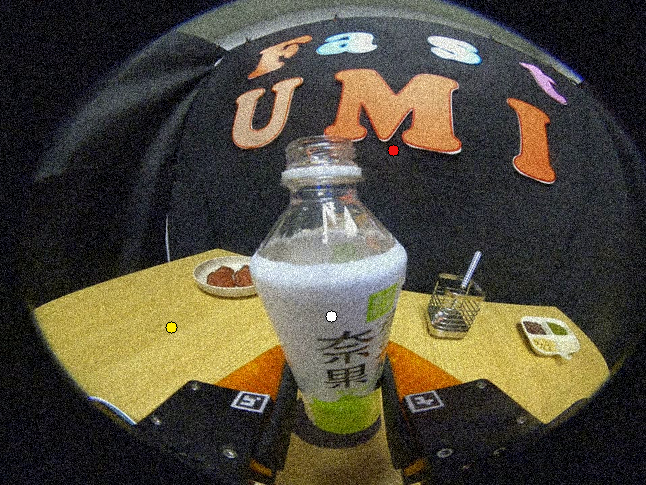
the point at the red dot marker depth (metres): 0.459
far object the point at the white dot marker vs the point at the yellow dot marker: point at the yellow dot marker
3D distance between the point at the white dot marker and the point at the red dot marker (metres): 0.504
